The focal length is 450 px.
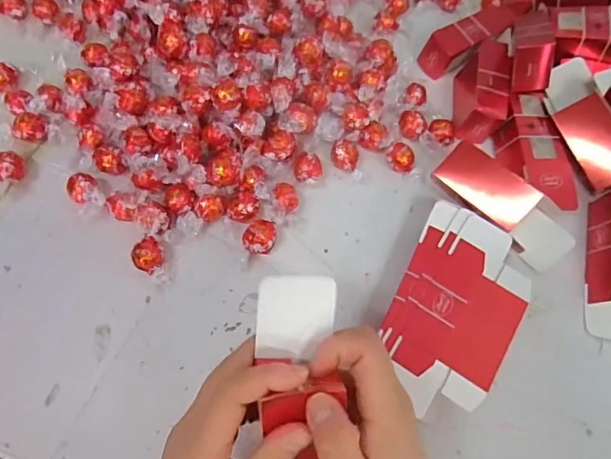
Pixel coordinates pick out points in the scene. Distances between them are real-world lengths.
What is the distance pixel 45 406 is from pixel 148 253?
14.7 centimetres

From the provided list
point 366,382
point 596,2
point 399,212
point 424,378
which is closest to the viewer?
point 366,382

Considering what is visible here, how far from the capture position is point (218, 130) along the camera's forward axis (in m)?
0.43

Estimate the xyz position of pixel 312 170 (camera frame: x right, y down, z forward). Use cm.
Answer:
(0.7, -5.7, 44.1)

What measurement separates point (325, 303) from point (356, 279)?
164 millimetres

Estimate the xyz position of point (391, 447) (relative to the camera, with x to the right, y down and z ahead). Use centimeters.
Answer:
(4.4, 11.2, 23.3)

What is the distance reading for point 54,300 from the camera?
404 mm

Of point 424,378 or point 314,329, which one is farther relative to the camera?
point 424,378

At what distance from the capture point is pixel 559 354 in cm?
39.8

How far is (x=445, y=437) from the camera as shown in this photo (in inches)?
14.39

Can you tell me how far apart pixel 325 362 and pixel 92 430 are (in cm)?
22.9

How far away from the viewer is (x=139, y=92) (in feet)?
1.42

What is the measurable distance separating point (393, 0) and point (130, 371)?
1.642 feet

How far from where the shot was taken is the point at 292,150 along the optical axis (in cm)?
43.4

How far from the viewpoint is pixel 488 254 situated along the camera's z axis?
405 mm

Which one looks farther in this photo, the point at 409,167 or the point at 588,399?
the point at 409,167

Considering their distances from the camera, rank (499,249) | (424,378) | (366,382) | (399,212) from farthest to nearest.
(399,212), (499,249), (424,378), (366,382)

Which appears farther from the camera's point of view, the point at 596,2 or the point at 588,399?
the point at 596,2

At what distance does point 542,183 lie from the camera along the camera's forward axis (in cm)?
43.9

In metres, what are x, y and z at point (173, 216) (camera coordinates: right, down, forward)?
(-0.124, -0.012, 0.423)

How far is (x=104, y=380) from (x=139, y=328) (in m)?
0.05

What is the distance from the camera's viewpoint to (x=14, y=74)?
1.581 ft

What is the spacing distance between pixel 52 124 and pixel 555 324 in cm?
52.5
